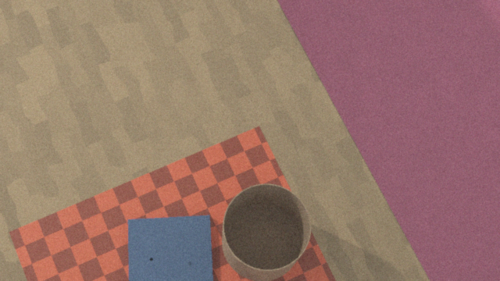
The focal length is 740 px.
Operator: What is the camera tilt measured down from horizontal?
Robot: 71 deg
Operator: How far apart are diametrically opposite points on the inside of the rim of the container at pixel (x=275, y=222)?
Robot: 12.2 centimeters
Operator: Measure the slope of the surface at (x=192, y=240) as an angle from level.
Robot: 0 deg
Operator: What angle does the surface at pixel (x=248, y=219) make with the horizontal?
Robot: 0 deg
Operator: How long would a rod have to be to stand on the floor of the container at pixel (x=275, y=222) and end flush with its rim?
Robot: 11.2 centimeters
